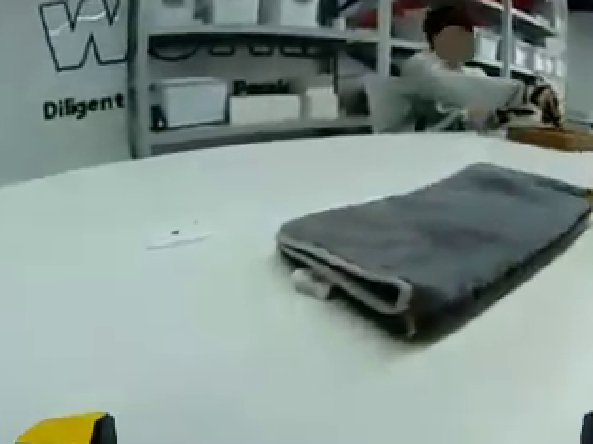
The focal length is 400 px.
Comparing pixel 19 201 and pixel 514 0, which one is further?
pixel 514 0

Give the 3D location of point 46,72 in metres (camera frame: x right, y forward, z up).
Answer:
(-1.563, 1.994, 0.921)

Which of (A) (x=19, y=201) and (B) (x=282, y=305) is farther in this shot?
(A) (x=19, y=201)

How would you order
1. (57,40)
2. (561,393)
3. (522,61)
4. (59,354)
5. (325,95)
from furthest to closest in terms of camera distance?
1. (522,61)
2. (325,95)
3. (57,40)
4. (59,354)
5. (561,393)

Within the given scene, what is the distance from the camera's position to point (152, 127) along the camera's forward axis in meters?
2.20

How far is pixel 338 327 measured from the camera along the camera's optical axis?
0.23m

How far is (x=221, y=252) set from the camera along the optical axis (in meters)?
0.34

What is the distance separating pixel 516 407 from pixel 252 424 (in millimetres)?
121

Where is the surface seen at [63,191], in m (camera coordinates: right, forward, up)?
(-0.411, 0.617, 0.057)

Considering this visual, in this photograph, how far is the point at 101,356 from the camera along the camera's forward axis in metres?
0.20

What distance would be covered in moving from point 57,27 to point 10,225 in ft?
7.26

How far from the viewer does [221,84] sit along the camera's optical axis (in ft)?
7.32

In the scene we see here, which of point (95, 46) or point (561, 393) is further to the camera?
point (95, 46)

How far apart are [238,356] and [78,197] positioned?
0.49 m

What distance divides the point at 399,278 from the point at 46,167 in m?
2.58

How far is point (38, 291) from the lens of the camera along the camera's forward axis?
0.27m

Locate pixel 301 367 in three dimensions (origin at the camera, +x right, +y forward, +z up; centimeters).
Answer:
(0.1, 19.4, -7.3)

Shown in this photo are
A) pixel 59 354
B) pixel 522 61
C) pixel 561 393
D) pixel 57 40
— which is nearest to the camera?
pixel 561 393

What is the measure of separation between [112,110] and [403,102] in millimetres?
1764

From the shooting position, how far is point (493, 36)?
3031 mm

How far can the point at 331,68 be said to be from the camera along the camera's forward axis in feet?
9.72

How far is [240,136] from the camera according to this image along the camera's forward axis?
2.69 meters

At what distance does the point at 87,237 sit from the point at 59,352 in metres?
0.22
